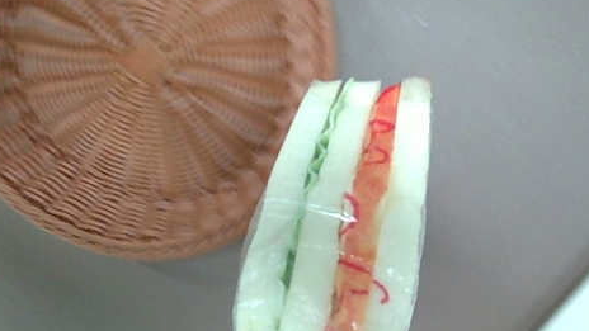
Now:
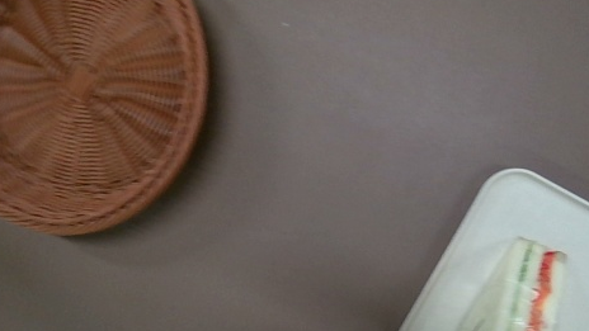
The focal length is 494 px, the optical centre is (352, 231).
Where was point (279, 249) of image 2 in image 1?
hidden
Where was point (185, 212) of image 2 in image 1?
hidden
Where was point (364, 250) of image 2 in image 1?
[469, 297]
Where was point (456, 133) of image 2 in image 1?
out of view
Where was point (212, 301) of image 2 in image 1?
hidden
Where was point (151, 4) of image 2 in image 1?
out of view
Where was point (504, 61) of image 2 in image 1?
out of view
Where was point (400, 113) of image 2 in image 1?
[541, 154]
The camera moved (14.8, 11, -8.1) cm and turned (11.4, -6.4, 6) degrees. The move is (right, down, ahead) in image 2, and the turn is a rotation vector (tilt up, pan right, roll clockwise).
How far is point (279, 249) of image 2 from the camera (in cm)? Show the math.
In image 1: hidden, so can't triangulate
Depth ≈ 49.3 cm
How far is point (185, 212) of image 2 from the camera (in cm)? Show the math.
In image 1: hidden, so can't triangulate
Depth ≈ 50.1 cm
